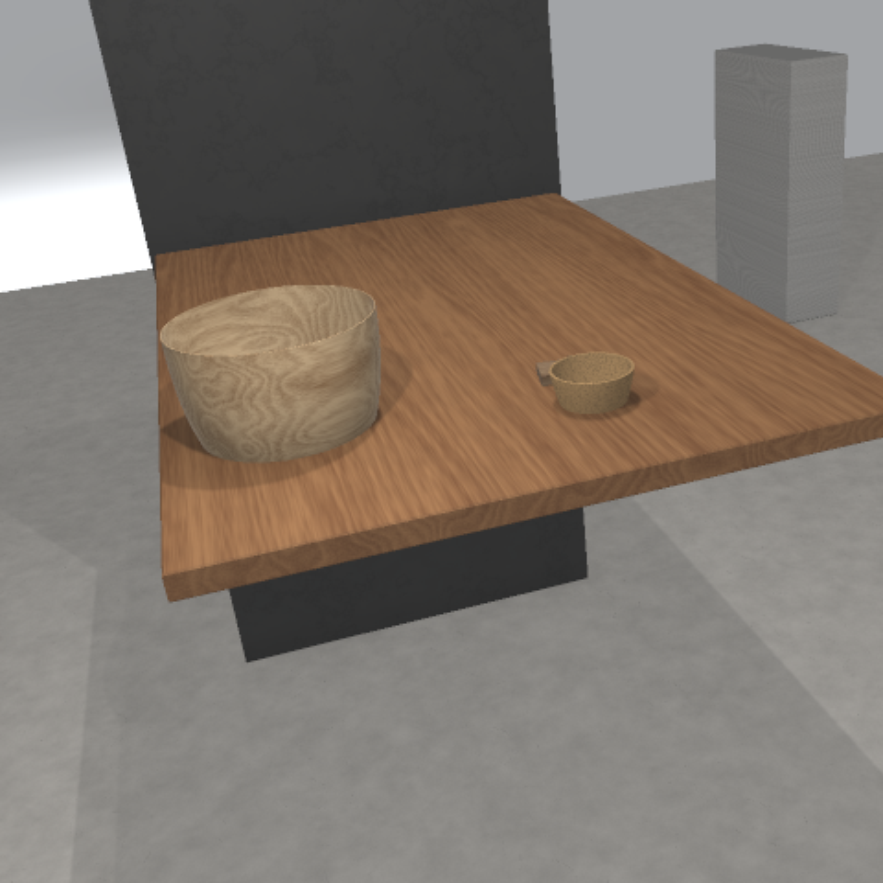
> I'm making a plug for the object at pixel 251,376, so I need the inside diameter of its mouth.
222 millimetres
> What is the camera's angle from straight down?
65 deg
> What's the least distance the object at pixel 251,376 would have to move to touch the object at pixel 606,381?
182 millimetres
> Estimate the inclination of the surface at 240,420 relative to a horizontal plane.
82 deg
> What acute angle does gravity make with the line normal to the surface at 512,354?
0 deg
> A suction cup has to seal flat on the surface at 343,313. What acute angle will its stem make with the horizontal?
3 deg
